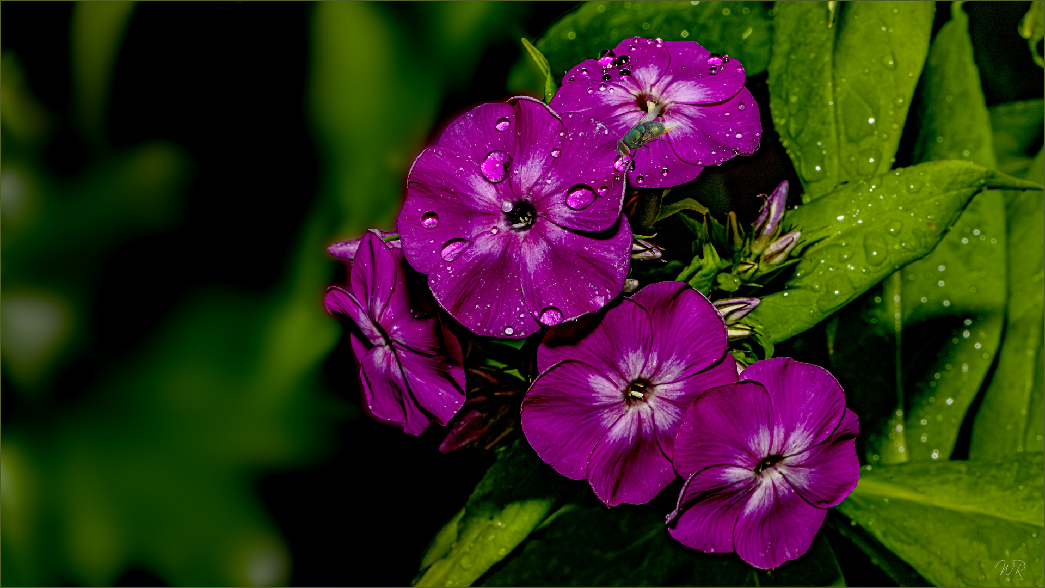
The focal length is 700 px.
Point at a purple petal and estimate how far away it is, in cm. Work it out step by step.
Pixel: (571, 414)
Edge pixels: (548, 464), (592, 366)
Size in the image = sqrt((592 - 548)**2 + (464 - 366)**2) = 107 px
Physical size ~ 1.1 cm
Depth = focal length * physical size / size in the image = 700 * 1.1 / 107 = 7.2 cm
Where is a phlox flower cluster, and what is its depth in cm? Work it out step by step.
Pixel: (594, 318)
Edge pixels: (443, 134), (811, 540)
Size in the image = sqrt((811 - 443)**2 + (540 - 134)**2) = 548 px
Physical size ~ 5.9 cm
Depth = focal length * physical size / size in the image = 700 * 5.9 / 548 = 7.5 cm
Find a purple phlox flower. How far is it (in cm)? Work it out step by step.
Pixel: (517, 218)
Edge pixels: (511, 335), (523, 96)
Size in the image = sqrt((523 - 511)**2 + (335 - 96)**2) = 239 px
Physical size ~ 2.4 cm
Depth = focal length * physical size / size in the image = 700 * 2.4 / 239 = 7.0 cm
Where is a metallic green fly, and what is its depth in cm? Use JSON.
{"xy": [644, 130], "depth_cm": 6.9}
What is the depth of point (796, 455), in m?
0.078
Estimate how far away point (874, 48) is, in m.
0.112
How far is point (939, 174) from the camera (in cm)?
9.3
